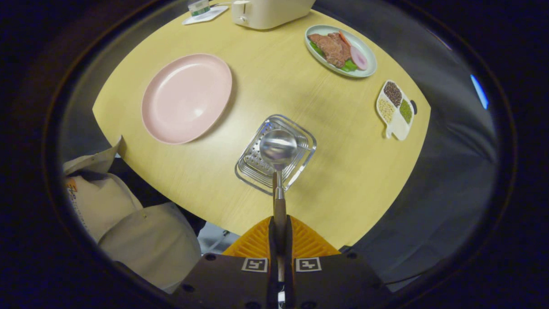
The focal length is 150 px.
How big is the depth gap between the spot at (285, 219) and the spot at (317, 237)? I need it in cm. Digits only. Answer: 3
How big is the depth gap between the spot at (180, 176) and the spot at (259, 241)? I need it in cm. Digits only. Answer: 19
If you measured straight from the spot at (358, 94) to the spot at (203, 170) with a ruler, what would you get? I need it in cm. Digits only. Answer: 40
